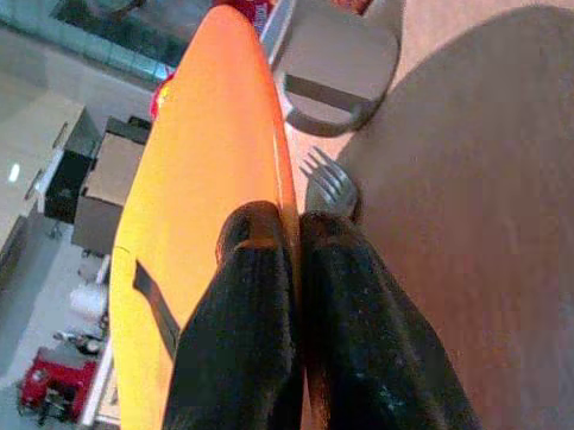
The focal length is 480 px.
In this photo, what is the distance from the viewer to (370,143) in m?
0.30

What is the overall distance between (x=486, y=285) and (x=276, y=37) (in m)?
0.22

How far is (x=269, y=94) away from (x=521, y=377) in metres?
0.11

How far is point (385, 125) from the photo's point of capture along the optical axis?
0.29 meters

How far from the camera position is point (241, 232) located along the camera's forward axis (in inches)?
3.09

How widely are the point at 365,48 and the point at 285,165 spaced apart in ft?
0.74

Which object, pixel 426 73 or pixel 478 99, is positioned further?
pixel 426 73

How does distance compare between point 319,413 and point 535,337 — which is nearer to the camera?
point 319,413

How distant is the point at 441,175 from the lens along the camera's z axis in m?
0.22

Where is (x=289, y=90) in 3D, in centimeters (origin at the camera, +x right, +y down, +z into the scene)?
(0.1, -7.6, 28.9)

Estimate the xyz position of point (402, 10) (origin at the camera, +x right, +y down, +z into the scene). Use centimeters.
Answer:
(7.6, -13.6, 31.7)

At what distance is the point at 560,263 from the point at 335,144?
22.4cm

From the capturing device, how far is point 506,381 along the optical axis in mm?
152

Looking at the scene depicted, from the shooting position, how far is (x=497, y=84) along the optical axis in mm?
197

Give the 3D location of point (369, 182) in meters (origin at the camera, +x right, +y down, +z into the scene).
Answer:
(0.047, -0.019, 0.282)

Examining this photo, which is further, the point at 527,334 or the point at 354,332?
the point at 527,334

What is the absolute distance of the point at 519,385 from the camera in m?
0.15

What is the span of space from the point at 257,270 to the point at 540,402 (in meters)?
0.11

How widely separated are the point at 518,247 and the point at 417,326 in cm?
11.2

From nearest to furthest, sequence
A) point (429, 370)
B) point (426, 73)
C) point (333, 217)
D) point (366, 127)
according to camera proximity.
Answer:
point (429, 370)
point (333, 217)
point (426, 73)
point (366, 127)

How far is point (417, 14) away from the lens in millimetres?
292

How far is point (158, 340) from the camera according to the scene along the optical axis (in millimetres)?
218

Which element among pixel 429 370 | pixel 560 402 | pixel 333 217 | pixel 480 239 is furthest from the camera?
pixel 480 239
